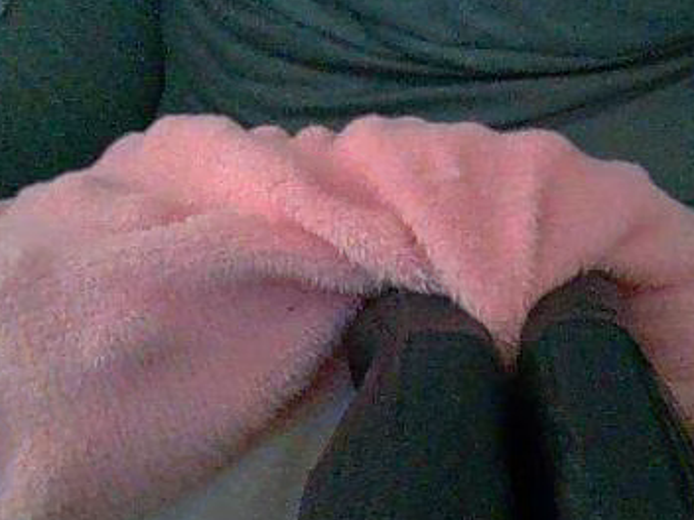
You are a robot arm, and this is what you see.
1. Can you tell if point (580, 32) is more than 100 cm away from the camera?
Nope.
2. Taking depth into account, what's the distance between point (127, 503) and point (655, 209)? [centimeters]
Approx. 7.9 cm.
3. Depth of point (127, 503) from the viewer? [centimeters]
Approx. 9.1 cm.
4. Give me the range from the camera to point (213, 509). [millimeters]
Approx. 98 mm.
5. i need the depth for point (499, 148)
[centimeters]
Approx. 11.2 cm.
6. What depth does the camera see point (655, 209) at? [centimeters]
Approx. 11.0 cm.
